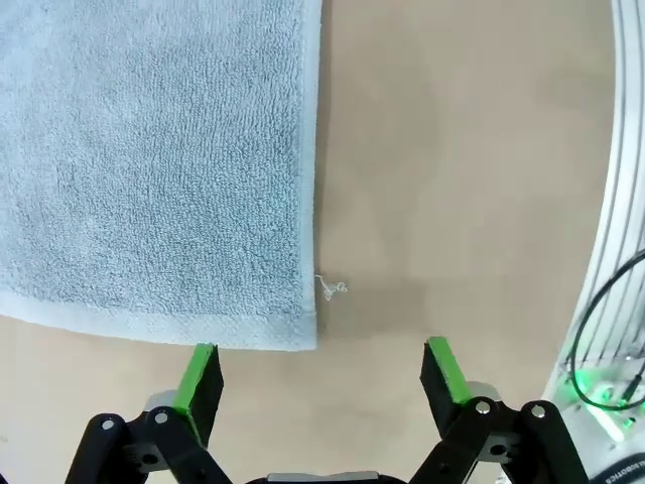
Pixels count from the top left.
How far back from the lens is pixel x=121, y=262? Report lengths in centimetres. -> It's about 16.7 cm away.
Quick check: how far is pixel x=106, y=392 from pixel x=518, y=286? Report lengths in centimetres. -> Just about 25.5 cm.
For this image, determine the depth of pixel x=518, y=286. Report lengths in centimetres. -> 16.4 cm from the camera.
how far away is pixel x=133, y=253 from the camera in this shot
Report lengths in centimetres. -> That's 16.5 cm.
